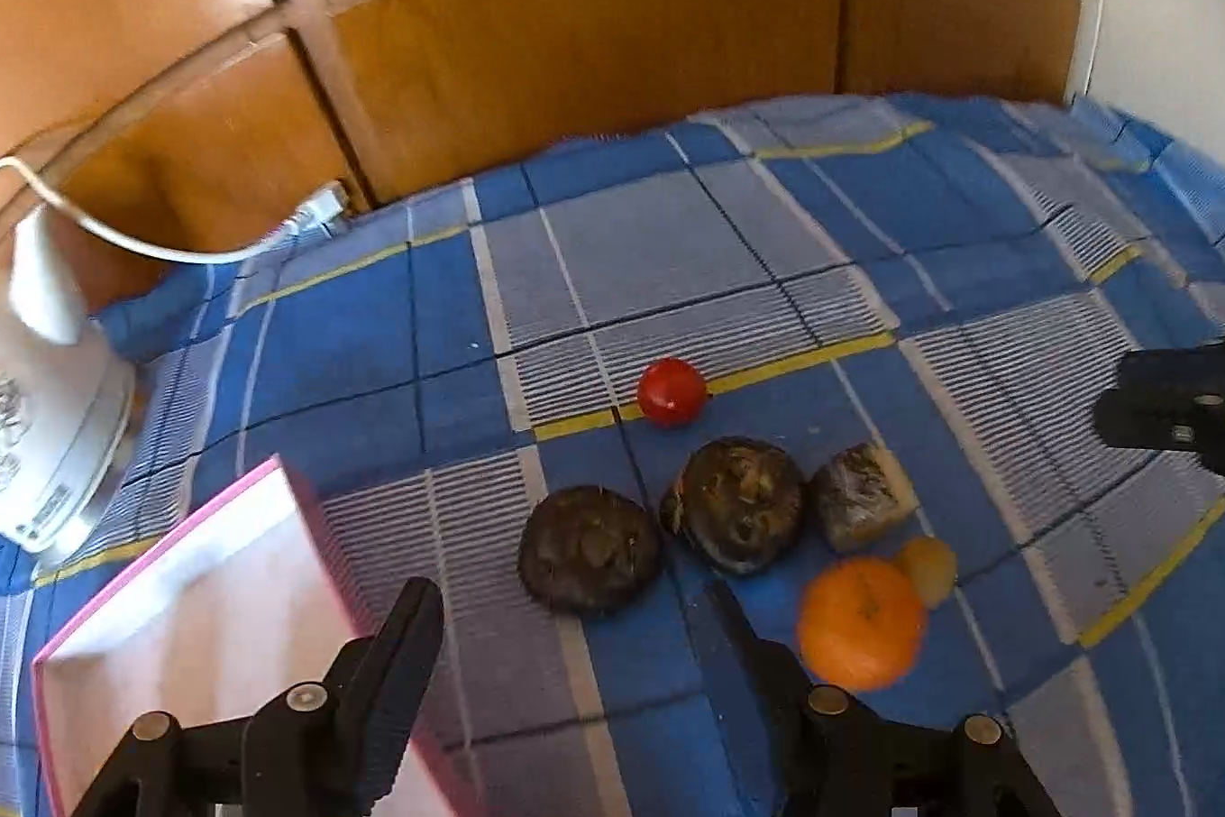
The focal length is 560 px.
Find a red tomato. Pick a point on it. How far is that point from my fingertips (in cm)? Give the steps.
Where the fingertips would meet: pixel (563, 588), depth ≈ 13.1 cm
Red tomato: pixel (671, 390), depth ≈ 19.7 cm
Forward = object depth − fingertip depth = 19.7 − 13.1 = 6.6 cm
Right of the fingertips ≈ 3.9 cm
Down from the fingertips ≈ -5.4 cm
Straight-line distance = √(forward² + right² + down²) = √(6.6² + 3.9² + (-5.4)²) = 9.4 cm
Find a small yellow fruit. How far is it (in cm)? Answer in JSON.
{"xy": [927, 566], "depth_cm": 14.3}
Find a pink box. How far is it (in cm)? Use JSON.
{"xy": [209, 628], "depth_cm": 18.7}
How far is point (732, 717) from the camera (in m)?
0.075
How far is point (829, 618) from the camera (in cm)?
13.4
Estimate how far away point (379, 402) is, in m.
0.239
